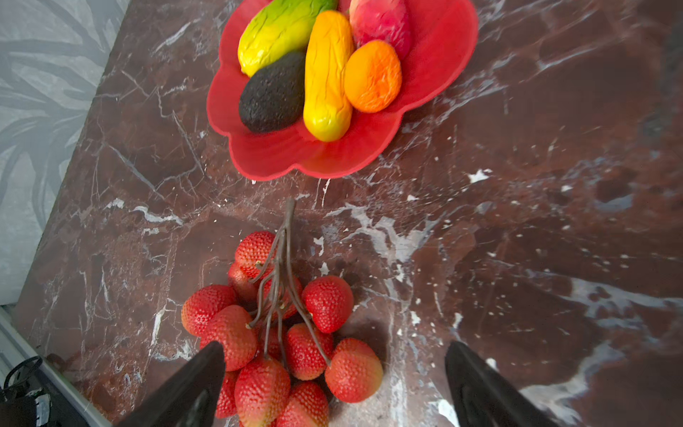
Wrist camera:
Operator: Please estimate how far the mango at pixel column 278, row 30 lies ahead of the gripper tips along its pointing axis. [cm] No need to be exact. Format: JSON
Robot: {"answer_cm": 23}
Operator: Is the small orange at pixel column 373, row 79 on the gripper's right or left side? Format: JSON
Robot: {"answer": "right"}
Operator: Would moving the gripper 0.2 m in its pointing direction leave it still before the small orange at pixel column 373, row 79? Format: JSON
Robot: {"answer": false}
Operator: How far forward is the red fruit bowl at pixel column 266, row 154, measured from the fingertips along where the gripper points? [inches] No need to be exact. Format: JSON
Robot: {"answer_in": 7}
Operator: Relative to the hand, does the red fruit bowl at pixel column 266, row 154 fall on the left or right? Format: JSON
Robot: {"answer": "left"}
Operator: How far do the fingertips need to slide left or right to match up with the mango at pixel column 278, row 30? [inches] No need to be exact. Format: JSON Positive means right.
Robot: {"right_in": -2}
